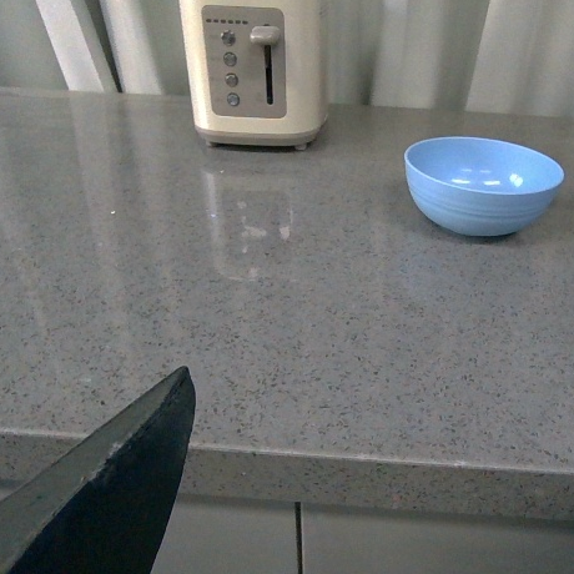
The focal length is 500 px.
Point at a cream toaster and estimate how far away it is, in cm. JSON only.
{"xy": [255, 30], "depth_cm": 49.4}
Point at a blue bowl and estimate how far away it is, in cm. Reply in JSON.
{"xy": [471, 202], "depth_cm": 37.4}
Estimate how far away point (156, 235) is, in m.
0.41
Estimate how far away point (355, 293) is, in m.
0.35
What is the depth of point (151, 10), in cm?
74.4
